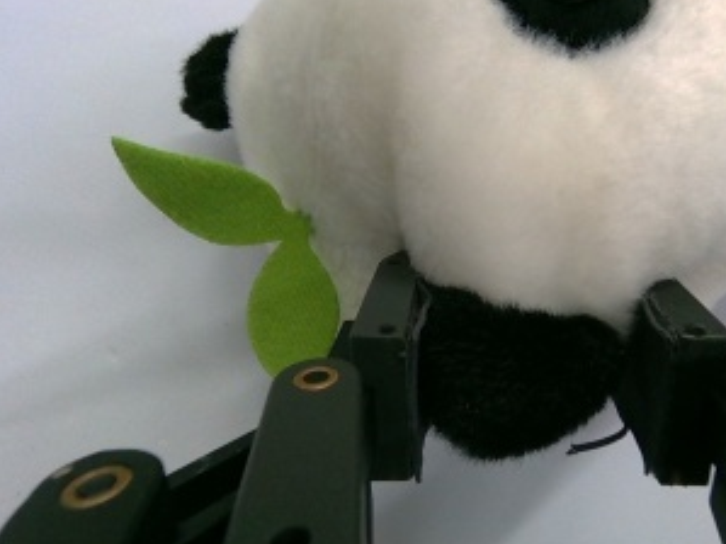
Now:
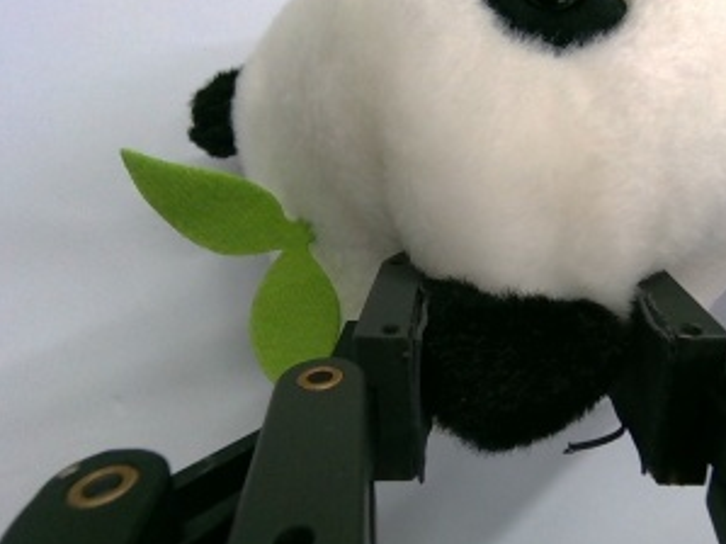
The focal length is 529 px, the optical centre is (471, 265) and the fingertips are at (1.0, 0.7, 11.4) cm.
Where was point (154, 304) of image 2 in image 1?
[149, 293]
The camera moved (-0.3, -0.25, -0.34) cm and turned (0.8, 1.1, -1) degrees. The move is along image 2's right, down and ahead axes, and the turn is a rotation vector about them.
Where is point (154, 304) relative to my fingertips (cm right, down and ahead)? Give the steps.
Match in image 1: (149, 293)
Lens distortion: small
With the camera's turn undone = (149, 293) rotated by (-0.8, -1.1, 1) degrees = (134, 295)
Disparity in x = 134 - 154 = -20 px
Pixels from centre = 134 - 471 = -337 px
Depth = (focal length * move right - pixels from centre * move ahead) / disparity = (529 * (-0.3) - (-337) * (-0.34)) / (-20) = (-158.7 - 114.58) / (-20) = -273.28 / (-20) = 13.7 cm
Right of the camera = (x - centre x) * depth / focal length = (154 - 471) * 13.7 / 529 = -8.2 cm
Down from the camera = (y - centre y) * depth / focal length = (304 - 265) * 13.7 / 529 = 1.0 cm
Offset = (right, down, depth) - fingertips = (-8.2, 1.0, 13.7) - (1.0, 0.7, 11.4) = (-9.2, 0.3, 2.3) cm
Would the fingertips close on that exact spot? no
